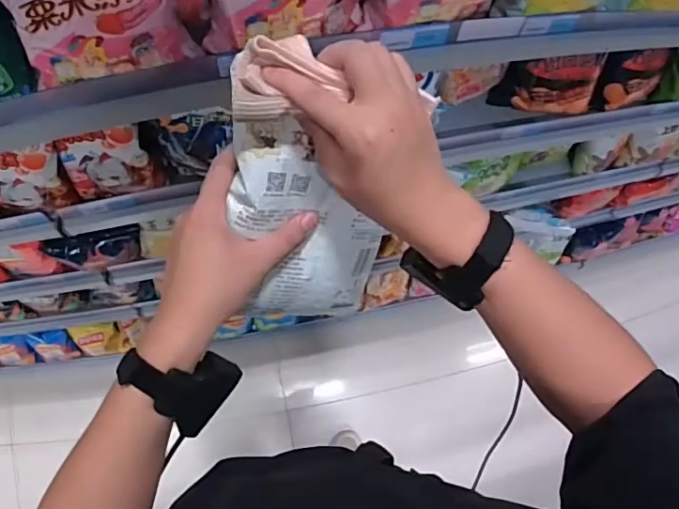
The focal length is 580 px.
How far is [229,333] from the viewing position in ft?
4.485

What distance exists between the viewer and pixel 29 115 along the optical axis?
543 mm

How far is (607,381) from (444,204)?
0.181 metres

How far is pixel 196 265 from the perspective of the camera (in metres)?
0.409

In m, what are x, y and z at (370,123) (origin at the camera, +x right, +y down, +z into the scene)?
(0.020, -0.082, 0.358)

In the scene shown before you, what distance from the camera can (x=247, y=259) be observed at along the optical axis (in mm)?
421

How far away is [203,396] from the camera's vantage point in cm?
44.2

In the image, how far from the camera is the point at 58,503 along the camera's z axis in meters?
0.363

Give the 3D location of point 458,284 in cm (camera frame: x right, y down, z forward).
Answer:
(8.8, 2.3, 41.7)

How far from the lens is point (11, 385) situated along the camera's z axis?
136.6 centimetres

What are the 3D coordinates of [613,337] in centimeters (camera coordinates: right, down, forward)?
(20.7, 6.3, 39.5)

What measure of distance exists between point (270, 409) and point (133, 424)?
4.180ft

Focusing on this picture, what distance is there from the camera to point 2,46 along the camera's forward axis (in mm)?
480

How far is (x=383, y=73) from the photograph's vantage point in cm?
36.5
